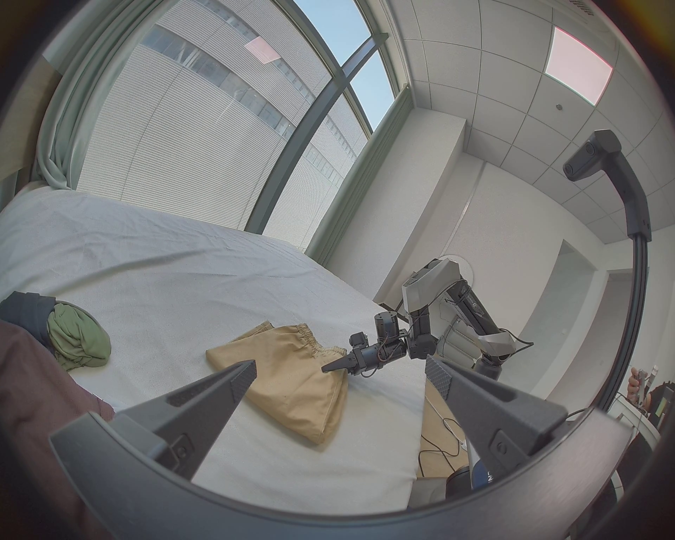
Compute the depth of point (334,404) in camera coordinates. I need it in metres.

0.305 metres

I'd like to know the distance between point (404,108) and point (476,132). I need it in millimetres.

1135 millimetres

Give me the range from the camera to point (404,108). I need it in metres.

1.878 metres

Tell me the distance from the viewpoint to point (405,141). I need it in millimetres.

2043 millimetres

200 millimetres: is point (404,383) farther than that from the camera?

yes

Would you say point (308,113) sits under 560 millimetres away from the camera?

no

